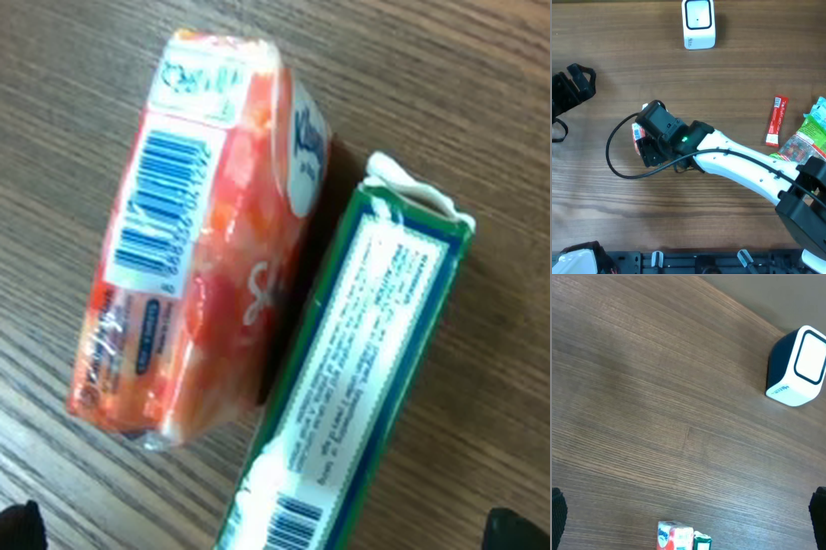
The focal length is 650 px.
the orange tissue pack at column 197, row 242 depth from viewpoint (centimeters): 11.5
pixel column 454, row 65 distance from viewpoint (centimeters): 15.7
the green box at column 340, row 412 depth estimate (centimeters): 12.7
nearer to lens (pixel column 151, row 277 / pixel column 57, row 25): pixel column 151, row 277
pixel column 518, row 460/pixel column 444, row 258 farther from lens: pixel column 518, row 460
distance between pixel column 454, row 65 and the green box at column 340, row 412 (centimeters): 8.8
